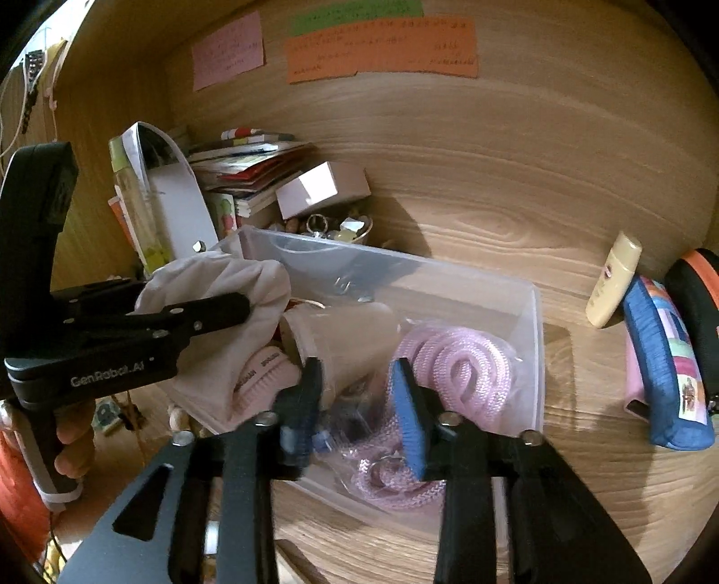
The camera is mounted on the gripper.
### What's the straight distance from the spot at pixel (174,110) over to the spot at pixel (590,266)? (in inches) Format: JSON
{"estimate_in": 25.2}

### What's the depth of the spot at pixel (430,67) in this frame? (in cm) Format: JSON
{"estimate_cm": 18.3}

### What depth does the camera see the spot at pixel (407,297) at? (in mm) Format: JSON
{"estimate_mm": 216}

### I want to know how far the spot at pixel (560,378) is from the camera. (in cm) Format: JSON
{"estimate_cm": 17.9}

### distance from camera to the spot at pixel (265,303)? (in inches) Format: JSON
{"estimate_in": 6.1}

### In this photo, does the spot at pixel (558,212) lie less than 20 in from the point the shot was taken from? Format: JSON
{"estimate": true}

